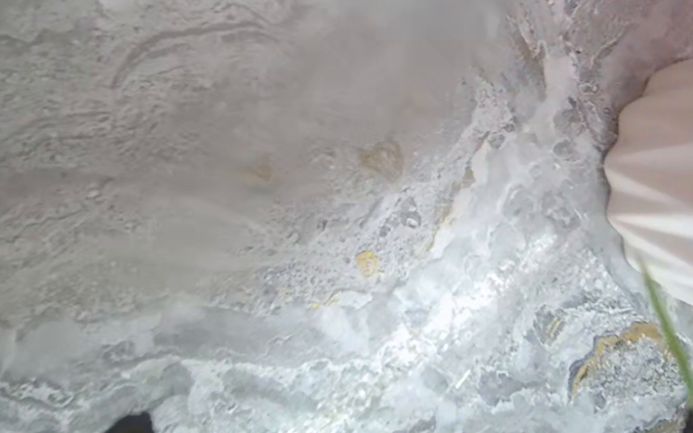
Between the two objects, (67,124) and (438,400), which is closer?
(67,124)

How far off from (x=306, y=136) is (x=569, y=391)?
0.441ft

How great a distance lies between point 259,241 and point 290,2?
2.95 inches

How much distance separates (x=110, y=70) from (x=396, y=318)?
12.0cm

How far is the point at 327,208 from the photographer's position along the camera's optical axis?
19.0 cm

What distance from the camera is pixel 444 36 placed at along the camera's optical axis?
0.184 m

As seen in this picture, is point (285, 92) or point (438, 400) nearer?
point (285, 92)

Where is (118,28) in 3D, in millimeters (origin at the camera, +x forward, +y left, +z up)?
(175, 70, 55)

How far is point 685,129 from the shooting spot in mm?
155

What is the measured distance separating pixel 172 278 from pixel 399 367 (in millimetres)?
82

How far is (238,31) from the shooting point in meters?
0.178

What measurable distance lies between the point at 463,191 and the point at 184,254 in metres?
0.095

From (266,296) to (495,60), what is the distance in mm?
111

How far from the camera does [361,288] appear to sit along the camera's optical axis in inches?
7.68

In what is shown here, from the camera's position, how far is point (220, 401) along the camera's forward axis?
19.5 cm

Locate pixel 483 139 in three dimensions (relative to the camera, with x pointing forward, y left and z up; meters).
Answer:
(0.192, -0.050, 0.026)

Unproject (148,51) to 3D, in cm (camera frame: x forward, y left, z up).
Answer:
(17.6, 6.1, 4.9)

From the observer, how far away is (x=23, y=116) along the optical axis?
176 millimetres

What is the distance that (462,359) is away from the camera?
20.3cm

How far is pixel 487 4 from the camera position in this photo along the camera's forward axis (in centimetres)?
18.4
